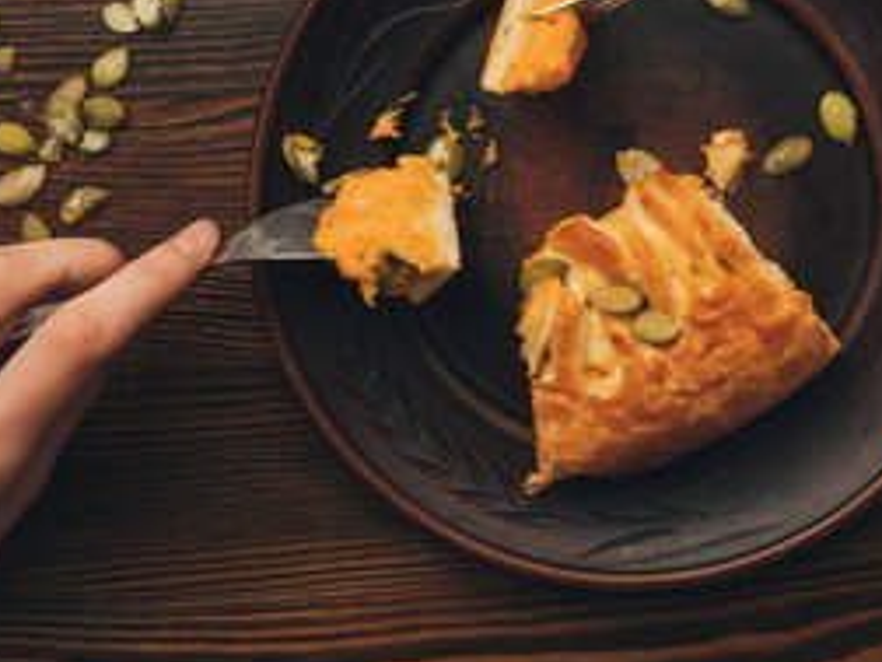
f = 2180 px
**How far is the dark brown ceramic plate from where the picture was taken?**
about 68.9 centimeters

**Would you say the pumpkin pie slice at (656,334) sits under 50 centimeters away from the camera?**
no

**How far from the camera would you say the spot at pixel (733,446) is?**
about 67.6 centimeters

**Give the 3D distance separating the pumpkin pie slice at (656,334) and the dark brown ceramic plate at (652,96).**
about 8.3 centimeters

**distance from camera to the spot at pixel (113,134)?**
about 69.6 centimeters

